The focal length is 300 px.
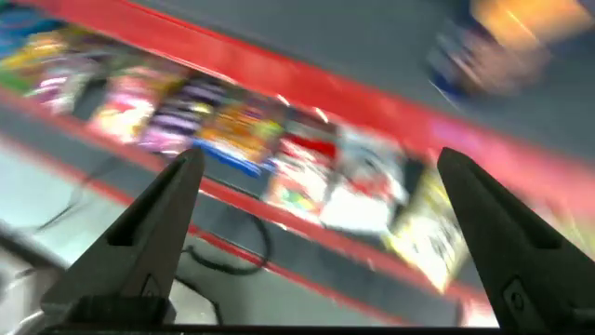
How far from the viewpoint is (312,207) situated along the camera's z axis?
0.631 metres

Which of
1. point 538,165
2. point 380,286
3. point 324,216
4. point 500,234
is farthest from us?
point 380,286

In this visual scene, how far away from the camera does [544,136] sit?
0.241 m

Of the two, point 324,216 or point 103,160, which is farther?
point 103,160

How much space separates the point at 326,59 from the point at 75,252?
1191 mm

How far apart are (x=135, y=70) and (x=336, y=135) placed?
0.498 m

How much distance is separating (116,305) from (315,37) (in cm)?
25.5

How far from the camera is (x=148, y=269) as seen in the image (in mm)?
76

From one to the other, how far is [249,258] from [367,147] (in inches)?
21.96

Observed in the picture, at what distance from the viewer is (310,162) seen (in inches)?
25.01

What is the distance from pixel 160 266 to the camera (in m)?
0.083

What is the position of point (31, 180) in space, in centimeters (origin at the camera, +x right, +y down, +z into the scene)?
(-100.0, 4.6, 115.4)

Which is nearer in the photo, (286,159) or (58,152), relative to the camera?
(286,159)

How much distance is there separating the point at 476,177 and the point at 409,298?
98.6 centimetres

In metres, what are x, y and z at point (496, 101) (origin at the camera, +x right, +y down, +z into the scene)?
(0.164, -0.054, 0.249)

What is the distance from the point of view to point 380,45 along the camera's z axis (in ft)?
0.879

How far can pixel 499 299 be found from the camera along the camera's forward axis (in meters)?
0.086

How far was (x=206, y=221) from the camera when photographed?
1.006m

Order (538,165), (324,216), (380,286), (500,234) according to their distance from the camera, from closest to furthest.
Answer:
(500,234) < (538,165) < (324,216) < (380,286)

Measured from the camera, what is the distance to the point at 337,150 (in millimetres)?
648

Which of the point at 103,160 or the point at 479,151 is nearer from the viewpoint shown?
the point at 479,151

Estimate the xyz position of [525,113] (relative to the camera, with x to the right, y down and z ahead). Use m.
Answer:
(0.183, -0.044, 0.242)
